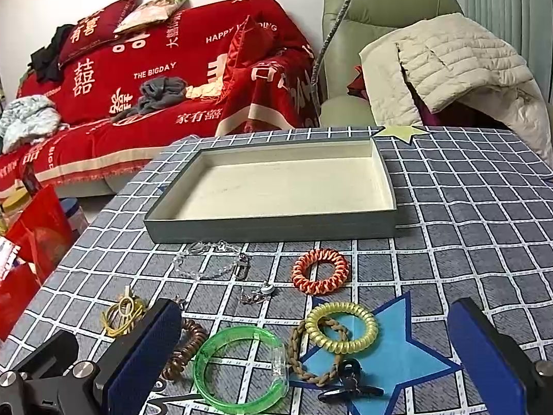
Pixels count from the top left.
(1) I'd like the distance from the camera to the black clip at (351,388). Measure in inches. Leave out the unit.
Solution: 7
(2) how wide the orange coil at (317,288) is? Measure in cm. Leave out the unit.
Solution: 5
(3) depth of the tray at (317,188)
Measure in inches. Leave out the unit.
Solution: 17
